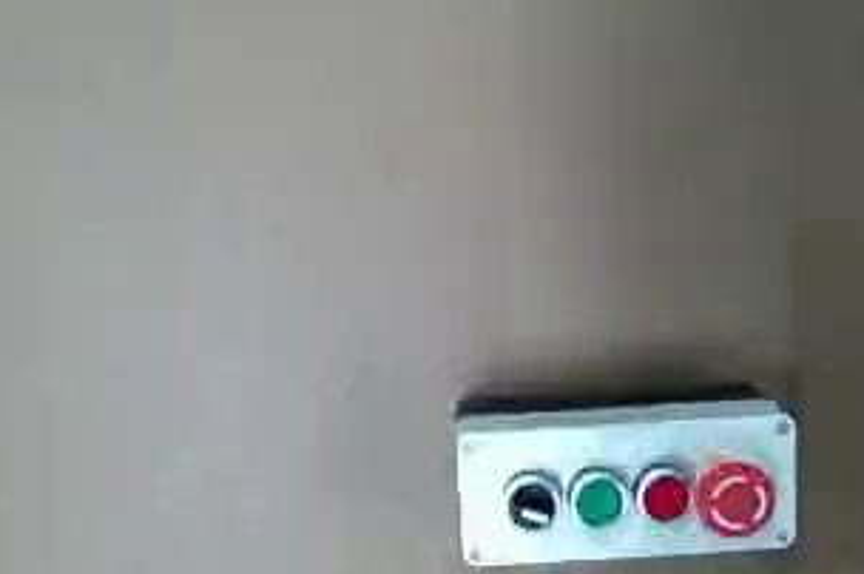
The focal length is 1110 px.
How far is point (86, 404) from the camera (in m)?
0.622
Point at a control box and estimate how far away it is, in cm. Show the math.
Position in the image: (578, 481)
Endpoints: (458, 487), (793, 474)
Span in pixels = √((793 − 458)² + (487 − 474)²) = 335 px
Physical span ≈ 16.8 cm
Distance = focal length × physical span / span in pixels = 1110 × 16.8 / 335 = 55.7 cm
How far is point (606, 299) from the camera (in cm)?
60.6
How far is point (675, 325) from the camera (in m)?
0.608
